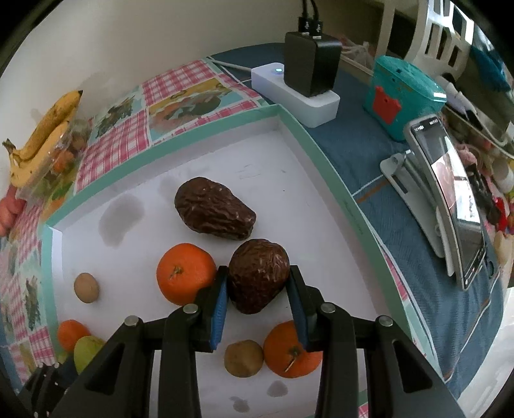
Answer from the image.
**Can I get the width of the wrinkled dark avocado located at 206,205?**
3.2cm.

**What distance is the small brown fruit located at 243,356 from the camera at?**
8.9cm.

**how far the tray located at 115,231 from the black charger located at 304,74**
22.6cm.

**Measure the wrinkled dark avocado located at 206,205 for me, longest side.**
5.4cm.

